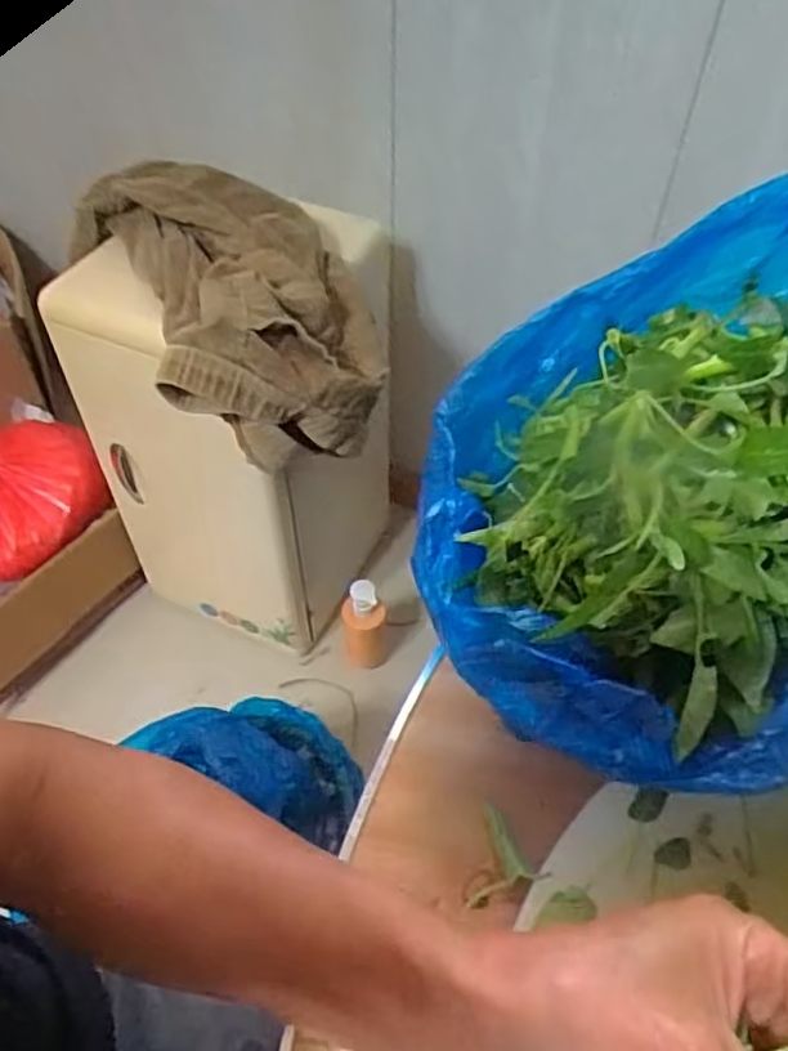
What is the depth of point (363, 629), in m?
1.184
